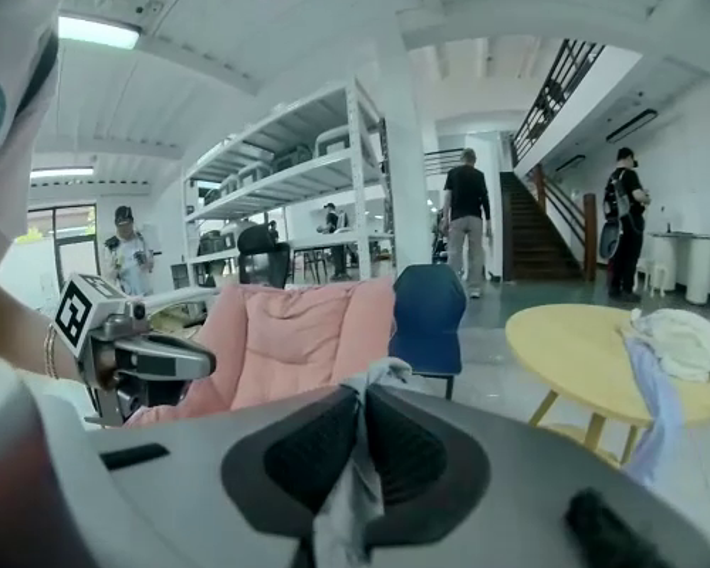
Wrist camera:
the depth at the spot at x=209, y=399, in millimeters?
542 millimeters, roughly.
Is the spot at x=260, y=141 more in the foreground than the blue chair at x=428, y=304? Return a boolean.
False
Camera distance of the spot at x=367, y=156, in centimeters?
Close to 118.0 centimeters.
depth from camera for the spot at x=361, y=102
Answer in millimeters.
Roughly 1101 millimeters.
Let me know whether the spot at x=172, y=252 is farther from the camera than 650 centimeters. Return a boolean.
False
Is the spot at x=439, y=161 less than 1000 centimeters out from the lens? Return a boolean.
True
